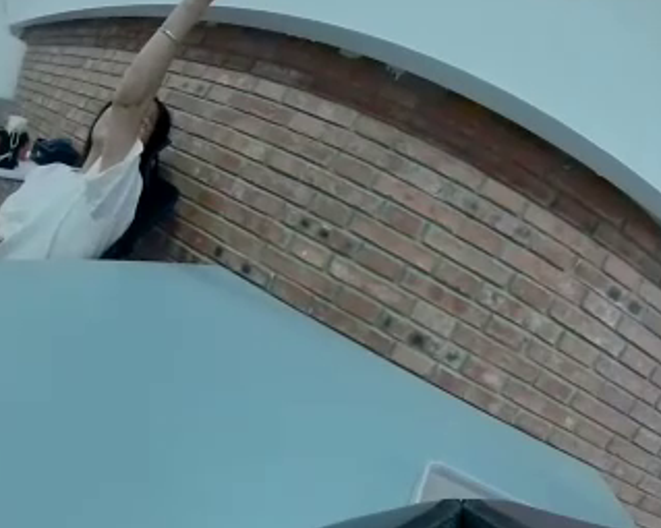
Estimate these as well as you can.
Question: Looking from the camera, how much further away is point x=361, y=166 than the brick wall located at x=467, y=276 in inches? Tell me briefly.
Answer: Point x=361, y=166 sits 5 in further back.

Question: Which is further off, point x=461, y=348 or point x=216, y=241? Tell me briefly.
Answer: Point x=216, y=241 is further away.

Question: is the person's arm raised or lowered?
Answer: raised

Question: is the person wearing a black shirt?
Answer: no, it's white

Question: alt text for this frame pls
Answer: A tilted view of a person in a white top reaching up beside a brick wall, with a pale blue surface in front.

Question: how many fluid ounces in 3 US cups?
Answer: 3 US cups is 24 US fluid ounces.

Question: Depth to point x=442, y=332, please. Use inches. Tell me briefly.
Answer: Point x=442, y=332 sits about 29 in away.

